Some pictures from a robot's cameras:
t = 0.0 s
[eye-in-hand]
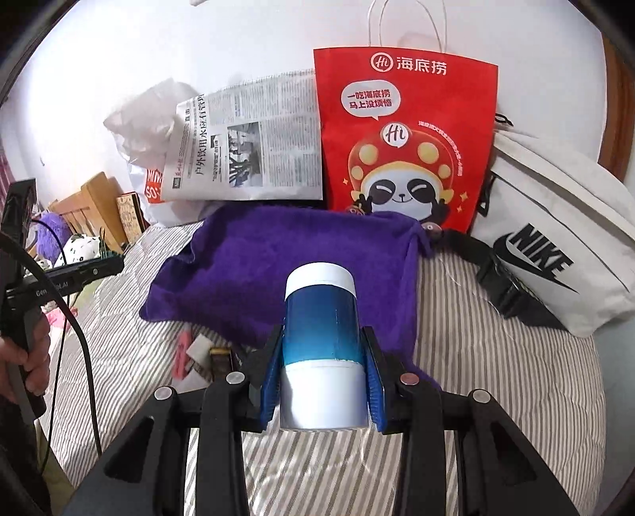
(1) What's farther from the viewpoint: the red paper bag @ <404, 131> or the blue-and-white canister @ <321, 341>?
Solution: I think the red paper bag.
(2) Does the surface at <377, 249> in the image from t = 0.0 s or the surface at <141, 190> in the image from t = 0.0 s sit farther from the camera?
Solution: The surface at <141, 190> in the image from t = 0.0 s is further away.
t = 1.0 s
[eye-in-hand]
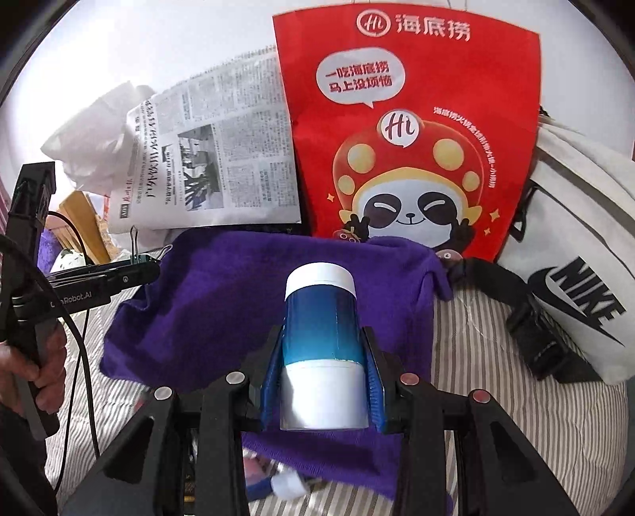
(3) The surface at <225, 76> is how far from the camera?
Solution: Around 7.0 inches.
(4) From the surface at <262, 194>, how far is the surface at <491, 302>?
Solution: About 10.9 inches apart.
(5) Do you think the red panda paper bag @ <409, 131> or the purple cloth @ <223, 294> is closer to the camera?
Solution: That's the red panda paper bag.
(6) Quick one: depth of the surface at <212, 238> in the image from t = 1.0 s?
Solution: About 12.0 inches from the camera.
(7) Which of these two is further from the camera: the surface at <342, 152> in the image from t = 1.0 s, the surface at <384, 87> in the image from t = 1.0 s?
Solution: I'd go with the surface at <342, 152> in the image from t = 1.0 s.
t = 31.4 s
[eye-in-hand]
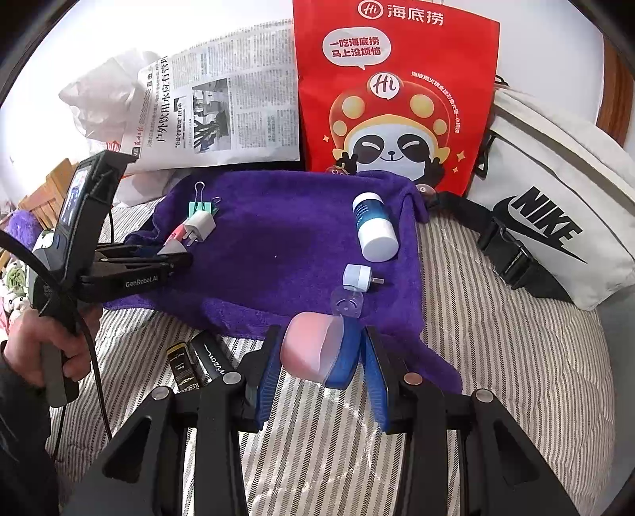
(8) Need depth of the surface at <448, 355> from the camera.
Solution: 7.0 inches, roughly.
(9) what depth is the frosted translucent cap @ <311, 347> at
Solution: 4.1 inches.
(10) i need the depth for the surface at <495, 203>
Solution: I'd estimate 9.6 inches.
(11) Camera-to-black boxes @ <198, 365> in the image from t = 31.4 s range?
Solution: Estimated at 7.1 inches.
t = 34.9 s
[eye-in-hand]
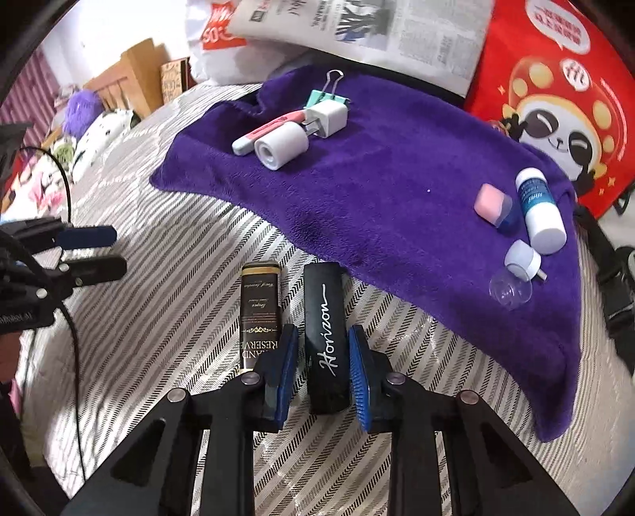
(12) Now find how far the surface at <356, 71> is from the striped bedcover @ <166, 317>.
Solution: 12.0 inches or so.
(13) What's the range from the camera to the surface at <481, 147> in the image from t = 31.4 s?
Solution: 9.1 inches from the camera.
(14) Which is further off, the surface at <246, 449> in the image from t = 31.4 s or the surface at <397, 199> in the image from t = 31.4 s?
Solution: The surface at <397, 199> in the image from t = 31.4 s is further.
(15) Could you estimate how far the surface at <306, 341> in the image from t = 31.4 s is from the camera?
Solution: I'd estimate 4.2 inches.
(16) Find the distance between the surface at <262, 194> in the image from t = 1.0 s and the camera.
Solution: Its depth is about 9.9 inches.
